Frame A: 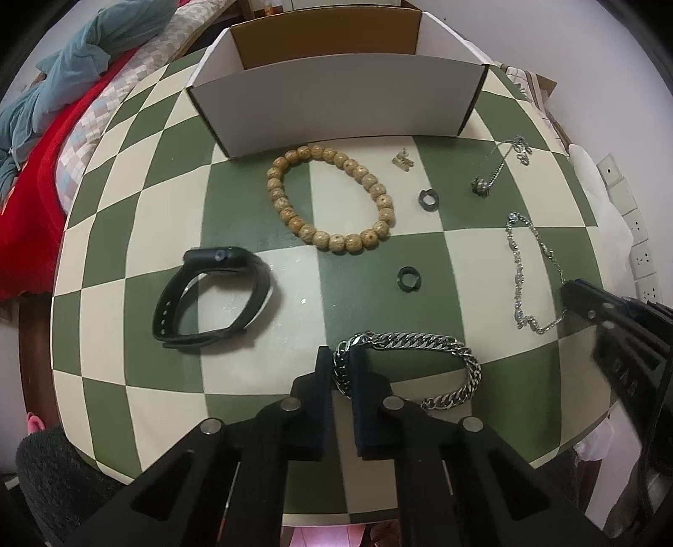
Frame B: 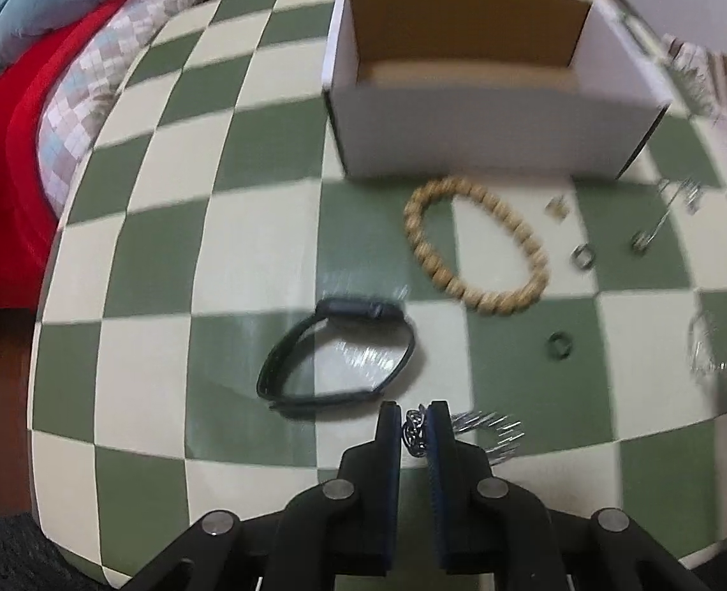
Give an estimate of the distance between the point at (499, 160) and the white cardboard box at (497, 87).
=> 5.8 cm
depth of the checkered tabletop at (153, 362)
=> 20.3 cm
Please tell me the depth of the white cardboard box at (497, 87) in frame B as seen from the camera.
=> 15.4 cm
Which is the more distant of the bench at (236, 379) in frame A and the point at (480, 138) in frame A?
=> The point at (480, 138) in frame A
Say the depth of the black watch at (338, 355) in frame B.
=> 19.2 cm
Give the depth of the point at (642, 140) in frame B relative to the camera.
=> 17.0 cm
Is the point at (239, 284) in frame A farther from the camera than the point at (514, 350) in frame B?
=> No
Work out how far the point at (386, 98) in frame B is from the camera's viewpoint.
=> 16.7 cm
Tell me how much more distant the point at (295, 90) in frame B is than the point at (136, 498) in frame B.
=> 8.5 cm
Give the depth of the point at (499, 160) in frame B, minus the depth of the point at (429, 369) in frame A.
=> 8.1 cm
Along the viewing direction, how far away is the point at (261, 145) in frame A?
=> 15.7 cm
